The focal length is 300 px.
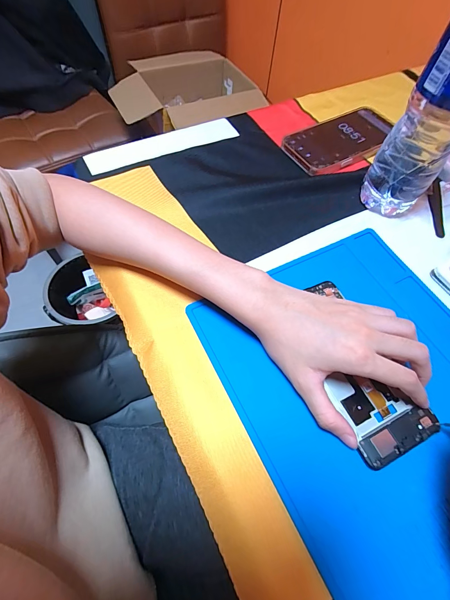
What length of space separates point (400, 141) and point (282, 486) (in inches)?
13.01

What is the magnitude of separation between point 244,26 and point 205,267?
4.147 feet

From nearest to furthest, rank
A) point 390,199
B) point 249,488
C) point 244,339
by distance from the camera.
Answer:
point 249,488 → point 244,339 → point 390,199

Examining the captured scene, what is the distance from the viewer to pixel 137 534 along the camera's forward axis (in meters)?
0.317

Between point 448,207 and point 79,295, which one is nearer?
point 448,207

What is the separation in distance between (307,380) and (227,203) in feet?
0.702

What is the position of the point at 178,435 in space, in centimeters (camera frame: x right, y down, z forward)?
(-3.8, 10.9, 23.9)

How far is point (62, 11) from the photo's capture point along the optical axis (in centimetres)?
92.8

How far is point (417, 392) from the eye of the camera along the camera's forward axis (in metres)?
0.216

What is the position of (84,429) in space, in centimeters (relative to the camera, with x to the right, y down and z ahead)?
(-17.7, 16.3, 37.5)

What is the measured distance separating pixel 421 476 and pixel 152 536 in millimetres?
265

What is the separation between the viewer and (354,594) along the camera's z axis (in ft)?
0.608

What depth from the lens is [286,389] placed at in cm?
24.3

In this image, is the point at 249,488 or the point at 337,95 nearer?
the point at 249,488

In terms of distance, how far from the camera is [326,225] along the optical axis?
0.339 m

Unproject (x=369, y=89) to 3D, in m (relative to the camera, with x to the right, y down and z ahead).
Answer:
(0.236, -0.345, 0.488)

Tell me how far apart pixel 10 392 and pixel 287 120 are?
18.65 inches

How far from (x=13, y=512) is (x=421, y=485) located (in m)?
0.332

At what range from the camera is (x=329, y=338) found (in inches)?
8.69

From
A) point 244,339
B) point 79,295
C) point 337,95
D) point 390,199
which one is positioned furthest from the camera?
point 79,295

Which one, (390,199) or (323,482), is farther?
(390,199)

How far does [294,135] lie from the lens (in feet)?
1.318

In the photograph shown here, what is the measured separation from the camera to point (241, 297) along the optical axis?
0.777ft
